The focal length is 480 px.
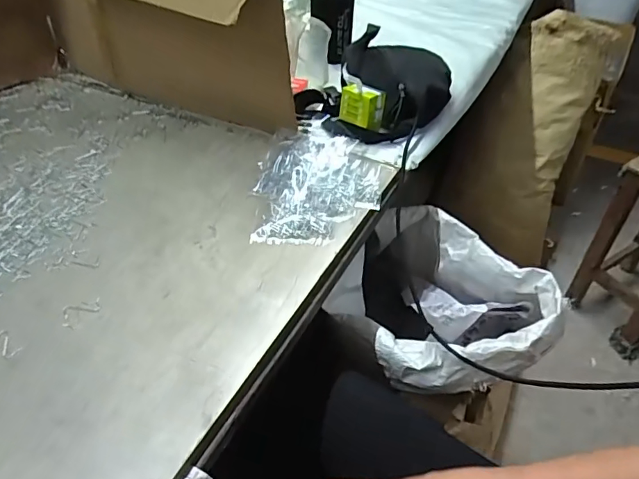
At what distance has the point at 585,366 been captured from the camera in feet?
4.572

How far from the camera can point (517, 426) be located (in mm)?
1208

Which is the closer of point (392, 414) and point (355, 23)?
point (392, 414)

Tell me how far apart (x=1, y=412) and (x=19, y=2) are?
30.72 inches

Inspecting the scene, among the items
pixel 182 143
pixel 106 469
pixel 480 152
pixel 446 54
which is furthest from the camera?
pixel 480 152

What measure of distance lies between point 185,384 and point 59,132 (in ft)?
1.743

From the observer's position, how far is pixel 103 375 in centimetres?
43.5

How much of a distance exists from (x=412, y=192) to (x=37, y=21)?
3.216ft

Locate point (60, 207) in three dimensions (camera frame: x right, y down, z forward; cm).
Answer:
(-32.9, -4.0, 61.4)

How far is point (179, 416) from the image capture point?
403mm

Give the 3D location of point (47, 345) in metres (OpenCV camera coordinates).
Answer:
(-0.259, 0.101, 0.460)

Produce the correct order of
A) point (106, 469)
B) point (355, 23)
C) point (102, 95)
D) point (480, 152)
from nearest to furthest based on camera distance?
point (106, 469)
point (102, 95)
point (355, 23)
point (480, 152)

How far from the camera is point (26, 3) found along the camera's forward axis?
0.868m

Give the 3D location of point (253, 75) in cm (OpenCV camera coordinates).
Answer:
(-9.5, -23.7, 69.7)

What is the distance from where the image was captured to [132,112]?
31.65 inches

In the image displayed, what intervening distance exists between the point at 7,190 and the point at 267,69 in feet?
1.260

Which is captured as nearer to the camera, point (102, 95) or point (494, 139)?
point (102, 95)

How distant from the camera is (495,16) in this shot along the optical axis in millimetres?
1257

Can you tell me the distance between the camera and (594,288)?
144.7cm

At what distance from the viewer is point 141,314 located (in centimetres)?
48.4

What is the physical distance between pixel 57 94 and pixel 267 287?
0.619 m

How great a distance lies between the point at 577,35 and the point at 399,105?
1.000 meters

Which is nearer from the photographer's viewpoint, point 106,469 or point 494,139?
point 106,469
